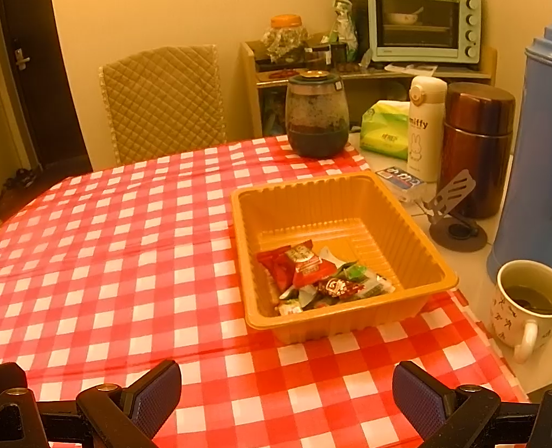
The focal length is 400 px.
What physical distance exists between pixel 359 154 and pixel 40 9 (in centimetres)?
309.3

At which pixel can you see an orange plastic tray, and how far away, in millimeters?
(402, 226), 481 millimeters

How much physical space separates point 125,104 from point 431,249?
1253mm

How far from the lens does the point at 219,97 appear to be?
140.6 cm

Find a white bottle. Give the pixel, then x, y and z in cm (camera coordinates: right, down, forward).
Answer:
[424, 123], at (24.8, -17.4, 64.0)

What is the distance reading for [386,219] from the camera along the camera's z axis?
524 mm

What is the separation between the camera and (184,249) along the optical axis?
58.3 cm

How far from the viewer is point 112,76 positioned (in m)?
1.30

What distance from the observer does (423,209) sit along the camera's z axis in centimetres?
61.6

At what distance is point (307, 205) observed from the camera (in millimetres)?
591

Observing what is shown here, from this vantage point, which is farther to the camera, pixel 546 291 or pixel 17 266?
pixel 17 266

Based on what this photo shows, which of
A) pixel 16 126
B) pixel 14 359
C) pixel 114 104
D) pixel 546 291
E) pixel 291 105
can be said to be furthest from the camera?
pixel 16 126

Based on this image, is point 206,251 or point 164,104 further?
point 164,104

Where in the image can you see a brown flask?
[478, 145]

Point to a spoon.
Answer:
(530,307)

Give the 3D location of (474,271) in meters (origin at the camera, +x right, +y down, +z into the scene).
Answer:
(0.263, 0.058, 0.488)

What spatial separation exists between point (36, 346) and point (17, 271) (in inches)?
8.15

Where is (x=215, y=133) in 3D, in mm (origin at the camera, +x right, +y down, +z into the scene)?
(-222, -336, 1459)

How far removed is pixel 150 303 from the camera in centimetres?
49.0

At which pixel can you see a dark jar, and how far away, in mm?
(317, 115), 756 mm

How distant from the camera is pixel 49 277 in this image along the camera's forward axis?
21.92 inches

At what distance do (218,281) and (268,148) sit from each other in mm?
433
